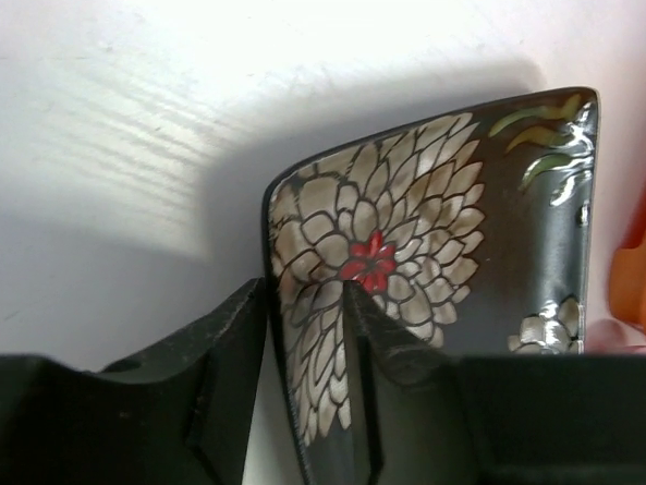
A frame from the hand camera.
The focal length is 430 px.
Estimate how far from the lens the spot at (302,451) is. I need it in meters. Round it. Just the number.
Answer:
0.15
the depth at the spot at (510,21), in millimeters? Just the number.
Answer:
197
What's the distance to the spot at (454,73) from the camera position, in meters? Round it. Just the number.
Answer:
0.18
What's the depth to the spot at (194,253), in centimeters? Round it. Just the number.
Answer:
13
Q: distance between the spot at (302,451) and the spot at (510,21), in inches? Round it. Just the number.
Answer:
8
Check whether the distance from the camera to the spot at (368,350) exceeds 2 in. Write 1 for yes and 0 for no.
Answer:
1
